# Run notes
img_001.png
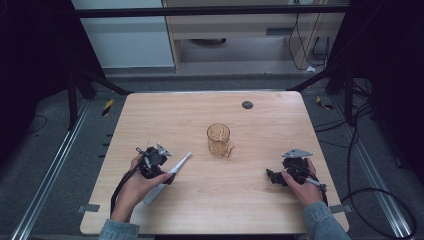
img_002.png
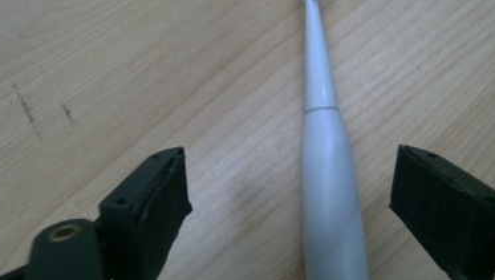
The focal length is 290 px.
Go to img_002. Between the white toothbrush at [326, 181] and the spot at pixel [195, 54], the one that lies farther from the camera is the spot at pixel [195, 54].
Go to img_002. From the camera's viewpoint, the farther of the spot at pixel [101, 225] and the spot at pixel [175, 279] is the spot at pixel [175, 279].
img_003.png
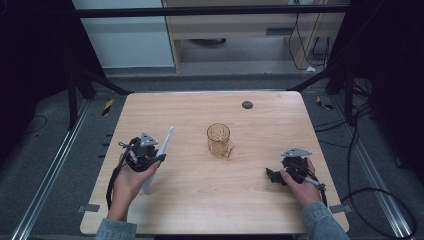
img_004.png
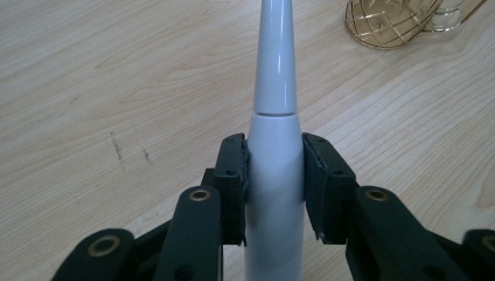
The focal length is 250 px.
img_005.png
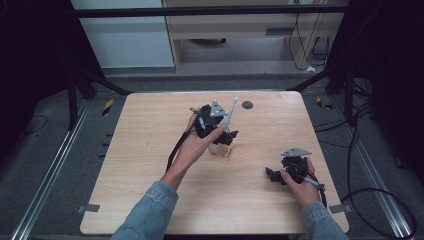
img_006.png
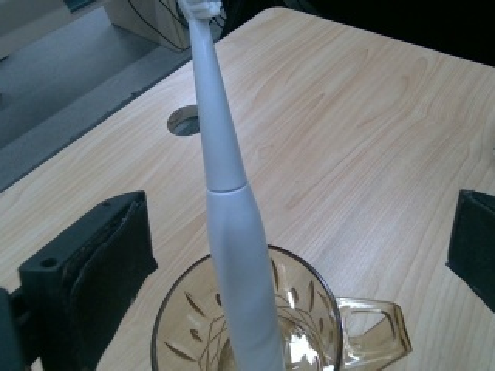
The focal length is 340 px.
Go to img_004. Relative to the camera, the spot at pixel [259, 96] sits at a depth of 9 cm.
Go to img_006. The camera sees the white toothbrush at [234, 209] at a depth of 12 cm.
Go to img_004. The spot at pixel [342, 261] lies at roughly 17 cm from the camera.
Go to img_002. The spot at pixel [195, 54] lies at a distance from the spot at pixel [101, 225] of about 12 cm.
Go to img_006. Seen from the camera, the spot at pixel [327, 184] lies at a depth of 29 cm.
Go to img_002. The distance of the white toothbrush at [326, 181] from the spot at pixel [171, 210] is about 6 cm.
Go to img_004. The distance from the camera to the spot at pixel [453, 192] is 18 cm.
